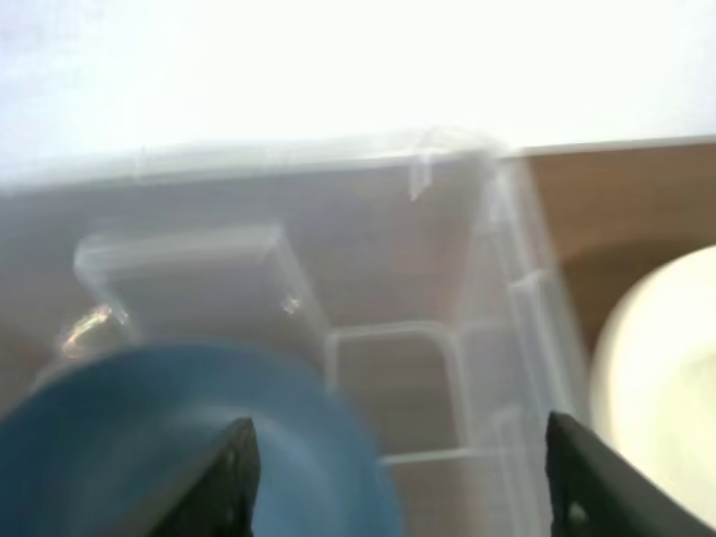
depth at the spot at pixel 61,415 = 21.5 cm.
farther from viewpoint the spot at pixel 215,457 vs the spot at pixel 588,30 = The spot at pixel 588,30.
farthest of the spot at pixel 706,313 and the spot at pixel 63,32 = The spot at pixel 63,32.
the spot at pixel 715,418 range from camera = 23.8 cm.
3D dist the spot at pixel 715,418 to the spot at pixel 63,32 = 42.8 cm.
distance the spot at pixel 588,30 to the spot at pixel 572,252 = 13.7 cm.
